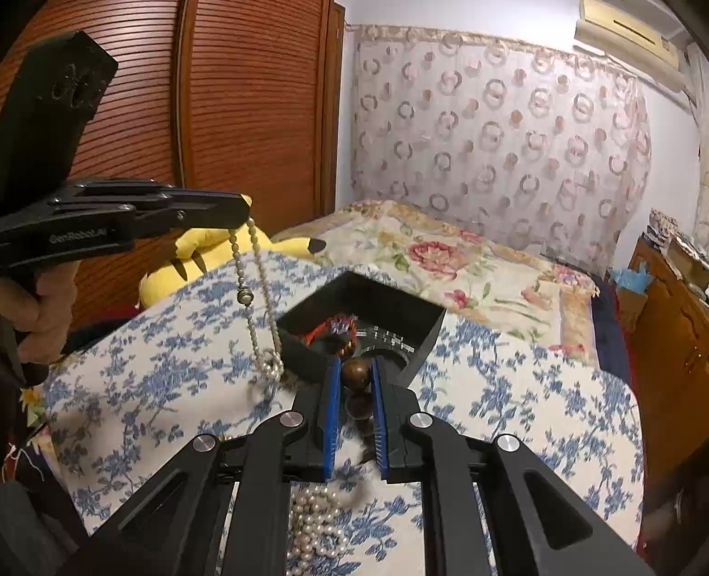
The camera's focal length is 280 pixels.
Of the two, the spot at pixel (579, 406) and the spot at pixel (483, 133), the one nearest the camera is the spot at pixel (579, 406).
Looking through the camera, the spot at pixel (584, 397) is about 9 in away.
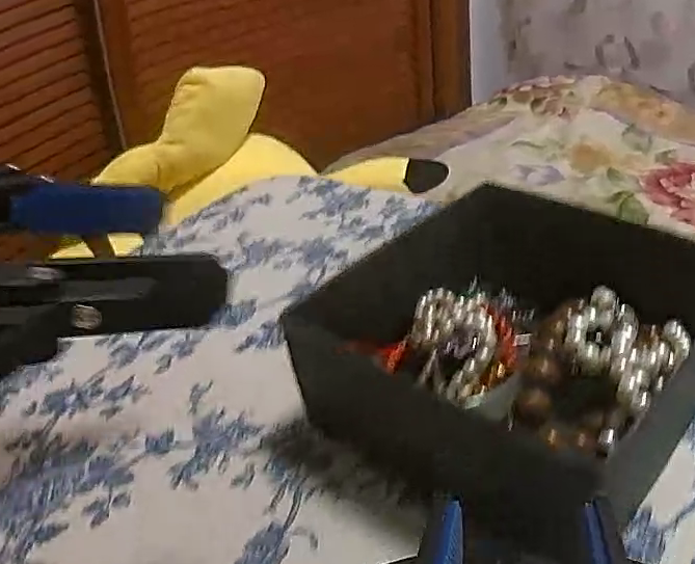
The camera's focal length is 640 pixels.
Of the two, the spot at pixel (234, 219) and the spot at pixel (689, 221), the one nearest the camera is the spot at pixel (234, 219).
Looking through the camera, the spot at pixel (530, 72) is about 87 in away.
